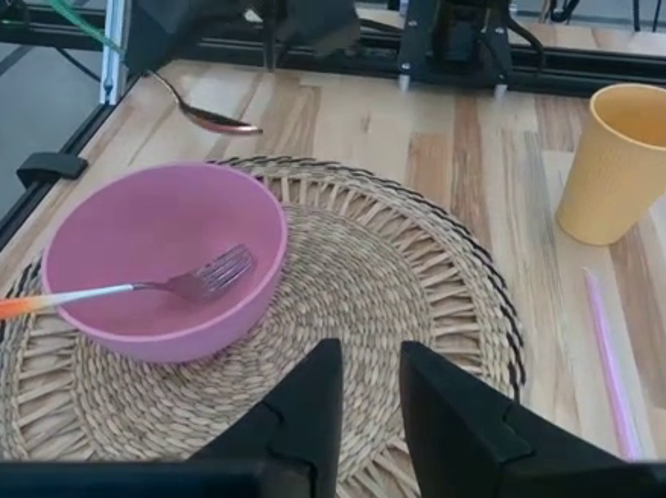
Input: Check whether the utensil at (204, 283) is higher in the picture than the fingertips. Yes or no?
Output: yes
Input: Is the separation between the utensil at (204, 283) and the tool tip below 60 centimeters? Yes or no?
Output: yes
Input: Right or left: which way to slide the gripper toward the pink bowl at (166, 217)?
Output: left
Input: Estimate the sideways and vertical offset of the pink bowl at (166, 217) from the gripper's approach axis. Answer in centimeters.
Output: left by 12.4 centimeters, down by 3.0 centimeters
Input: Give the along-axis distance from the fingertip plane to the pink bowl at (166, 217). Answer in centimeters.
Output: 25.2 centimeters
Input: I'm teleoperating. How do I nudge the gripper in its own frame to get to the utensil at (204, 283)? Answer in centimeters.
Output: left by 9.5 centimeters, down by 7.1 centimeters, forward by 22.9 centimeters
